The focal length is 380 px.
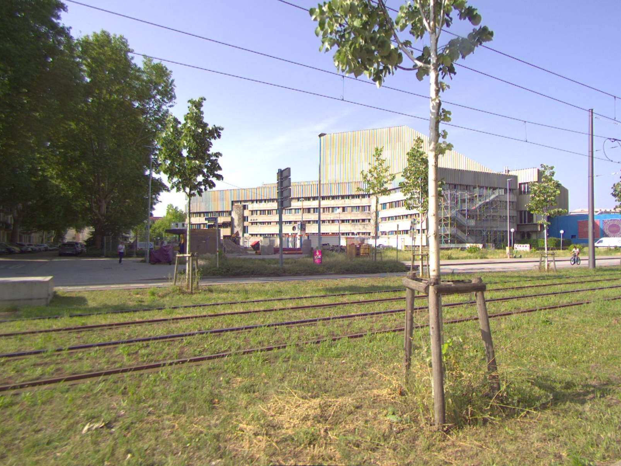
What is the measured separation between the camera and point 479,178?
256 feet

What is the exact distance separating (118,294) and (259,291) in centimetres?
379

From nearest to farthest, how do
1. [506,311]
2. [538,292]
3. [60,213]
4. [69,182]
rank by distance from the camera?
[506,311] < [538,292] < [69,182] < [60,213]

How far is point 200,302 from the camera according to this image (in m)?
9.31

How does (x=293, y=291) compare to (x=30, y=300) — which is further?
(x=293, y=291)

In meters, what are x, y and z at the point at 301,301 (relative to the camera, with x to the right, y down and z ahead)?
(-0.22, 1.68, 9.77)

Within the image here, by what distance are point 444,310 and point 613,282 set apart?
31.7 ft

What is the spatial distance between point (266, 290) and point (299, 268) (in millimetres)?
10529

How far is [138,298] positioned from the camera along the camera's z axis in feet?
32.9

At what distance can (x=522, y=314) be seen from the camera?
7546mm

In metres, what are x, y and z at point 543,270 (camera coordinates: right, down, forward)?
(12.32, 1.90, 20.16)

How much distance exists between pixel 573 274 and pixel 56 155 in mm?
49391

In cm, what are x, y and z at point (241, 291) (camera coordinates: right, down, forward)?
(-199, 161, 1101)

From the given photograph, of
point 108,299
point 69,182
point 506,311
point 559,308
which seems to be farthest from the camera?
point 69,182

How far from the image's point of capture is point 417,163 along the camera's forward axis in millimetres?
16743

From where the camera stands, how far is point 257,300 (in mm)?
9645

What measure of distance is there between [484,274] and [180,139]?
13.2m

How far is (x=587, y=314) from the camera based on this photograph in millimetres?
7656

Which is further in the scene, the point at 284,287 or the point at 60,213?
the point at 60,213

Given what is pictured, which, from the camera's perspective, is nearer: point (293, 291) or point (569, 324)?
point (569, 324)

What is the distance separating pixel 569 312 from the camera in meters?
7.93

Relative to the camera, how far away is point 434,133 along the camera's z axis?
3.40 metres

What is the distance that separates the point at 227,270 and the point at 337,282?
7.83 meters
